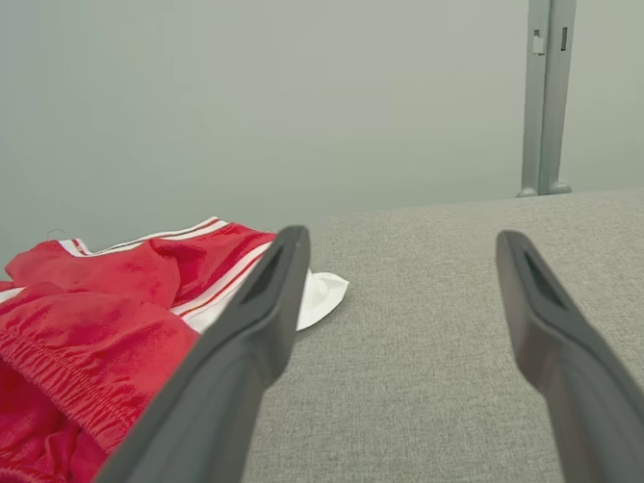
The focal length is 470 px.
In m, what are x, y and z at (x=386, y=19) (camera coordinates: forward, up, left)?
(0.581, 0.284, -0.082)

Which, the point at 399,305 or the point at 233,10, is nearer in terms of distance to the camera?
the point at 399,305

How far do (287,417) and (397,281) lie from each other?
124 mm

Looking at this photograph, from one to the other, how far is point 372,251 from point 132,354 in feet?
0.637

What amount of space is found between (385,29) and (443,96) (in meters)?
0.123

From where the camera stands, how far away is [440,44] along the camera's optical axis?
60.0 cm

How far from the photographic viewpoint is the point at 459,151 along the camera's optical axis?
67.8cm

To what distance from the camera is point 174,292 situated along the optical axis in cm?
31.5

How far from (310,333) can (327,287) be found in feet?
0.118

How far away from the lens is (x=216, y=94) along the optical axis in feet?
2.024

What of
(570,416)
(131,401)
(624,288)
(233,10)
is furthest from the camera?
(233,10)

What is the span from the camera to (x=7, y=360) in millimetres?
197

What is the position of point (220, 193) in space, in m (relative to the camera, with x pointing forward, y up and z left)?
(0.690, 0.068, 0.141)

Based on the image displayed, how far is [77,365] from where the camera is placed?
21.2cm

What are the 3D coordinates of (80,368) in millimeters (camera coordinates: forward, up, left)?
(213, -53, 101)

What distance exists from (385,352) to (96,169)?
546mm

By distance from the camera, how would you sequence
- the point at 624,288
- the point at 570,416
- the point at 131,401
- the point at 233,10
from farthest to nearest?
the point at 233,10
the point at 624,288
the point at 131,401
the point at 570,416

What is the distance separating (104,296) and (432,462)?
18.4 cm

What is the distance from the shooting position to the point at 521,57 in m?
0.611

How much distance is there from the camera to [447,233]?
38.5 cm

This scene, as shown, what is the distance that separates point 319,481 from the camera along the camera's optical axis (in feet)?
0.712

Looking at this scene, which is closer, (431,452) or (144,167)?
(431,452)

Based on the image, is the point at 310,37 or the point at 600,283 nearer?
the point at 600,283
